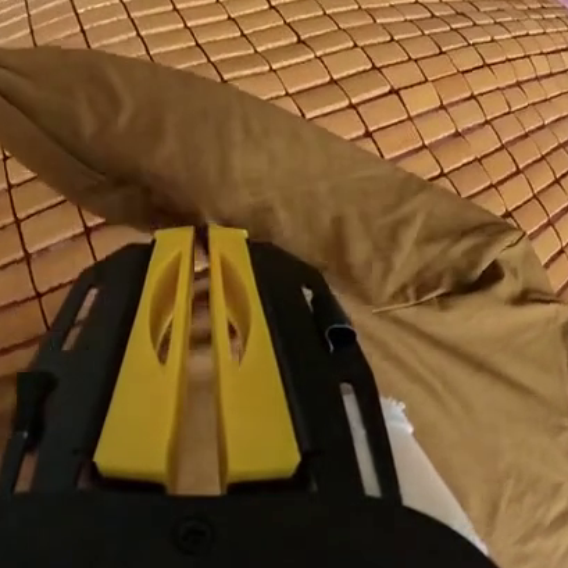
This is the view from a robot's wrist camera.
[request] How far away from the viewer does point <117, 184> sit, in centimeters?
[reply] 22.0 cm.
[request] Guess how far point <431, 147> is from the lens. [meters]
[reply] 0.283 m or so.
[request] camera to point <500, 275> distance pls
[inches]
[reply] That's 9.7 in.
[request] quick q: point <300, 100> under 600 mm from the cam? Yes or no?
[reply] yes
